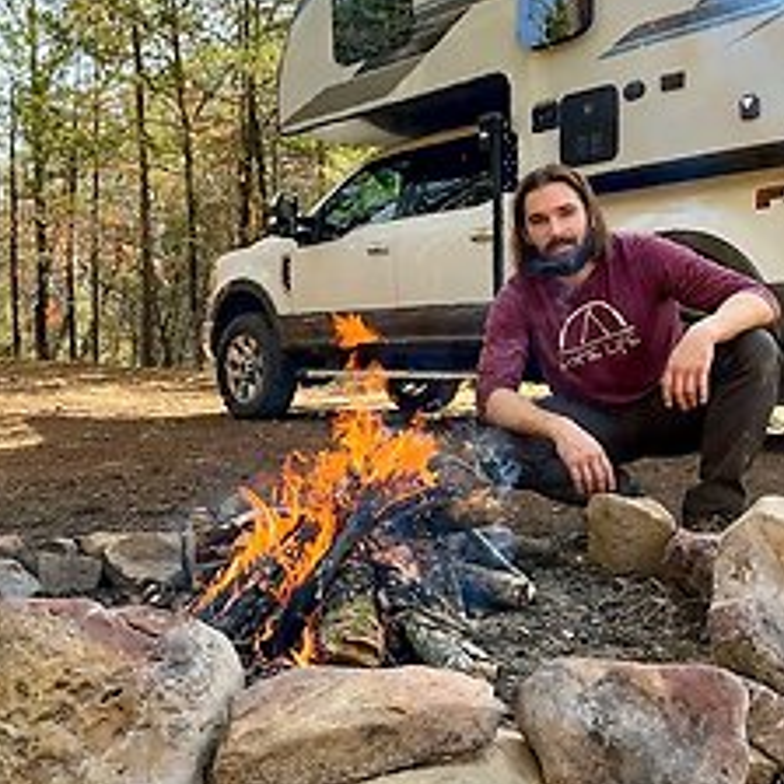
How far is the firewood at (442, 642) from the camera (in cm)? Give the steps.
Edges: (398, 619), (497, 675)
Physical size ≈ 19.0 cm
Size in pixels = √((497 - 398)² + (675 - 619)²) = 114 px
Focal length ≈ 1300 px
Distance = focal length × physical size / size in pixels = 1300 × 19.0 / 114 = 216.7 cm
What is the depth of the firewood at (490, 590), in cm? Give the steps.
Edges: (458, 587), (534, 587)
Physical size ≈ 14.9 cm
Size in pixels = 534 - 458 = 76 px
Distance = focal length × physical size / size in pixels = 1300 × 14.9 / 76 = 254.9 cm
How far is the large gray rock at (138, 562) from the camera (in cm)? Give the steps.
Edges: (80, 546), (184, 544)
Physical size ≈ 22.1 cm
Size in pixels = √((184 - 80)² + (546 - 544)²) = 104 px
Distance = focal length × physical size / size in pixels = 1300 × 22.1 / 104 = 276.3 cm
